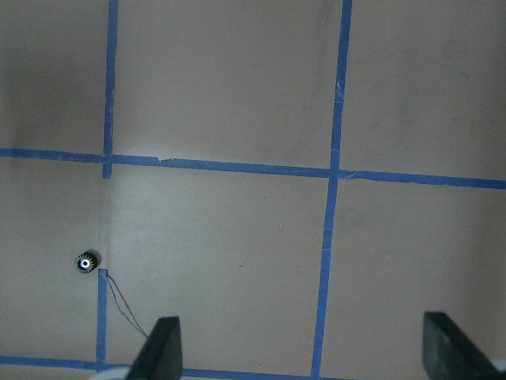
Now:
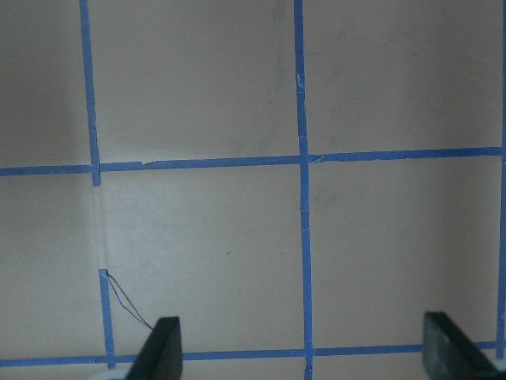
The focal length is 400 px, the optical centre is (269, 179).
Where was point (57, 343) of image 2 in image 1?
[45, 343]
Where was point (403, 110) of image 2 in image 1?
[446, 133]
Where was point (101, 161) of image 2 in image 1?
[115, 152]
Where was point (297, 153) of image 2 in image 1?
[327, 166]
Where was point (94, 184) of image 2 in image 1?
[104, 176]
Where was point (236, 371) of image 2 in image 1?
out of view
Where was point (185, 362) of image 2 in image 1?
[180, 377]
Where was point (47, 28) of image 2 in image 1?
[72, 2]
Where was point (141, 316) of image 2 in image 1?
[138, 324]
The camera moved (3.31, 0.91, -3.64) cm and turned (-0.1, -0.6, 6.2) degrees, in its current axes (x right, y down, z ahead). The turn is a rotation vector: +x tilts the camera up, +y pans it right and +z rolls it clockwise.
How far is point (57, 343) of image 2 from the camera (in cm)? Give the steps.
Same point in image 1: (45, 343)
Lens distortion: small
Corrected for the turn = (45, 343) rotated by (0.1, 0.6, -6.2) degrees = (69, 364)
Shift in y = 364 − 343 = 21 px
Pixels from centre = 364 − 179 = 185 px
Depth = (focal length × move down − pixels from centre × move ahead) ÷ shift = (400 × 0.91 − 185 × (-3.64)) ÷ 21 = (364 − (-673.4)) ÷ 21 = 1037.4 ÷ 21 = 49.4 cm
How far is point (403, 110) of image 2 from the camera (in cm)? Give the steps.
Same point in image 1: (446, 133)
Lens distortion: small
Corrected for the turn = (446, 133) rotated by (0.1, 0.6, -6.2) degrees = (445, 113)
Shift in x = 445 − 403 = 42 px
Pixels from centre = 445 − 269 = 176 px
Depth = (focal length × move right − pixels from centre × move ahead) ÷ shift = (400 × 3.31 − 176 × (-3.64)) ÷ 42 = (1324 − (-640.64)) ÷ 42 = 1964.64 ÷ 42 = 46.8 cm
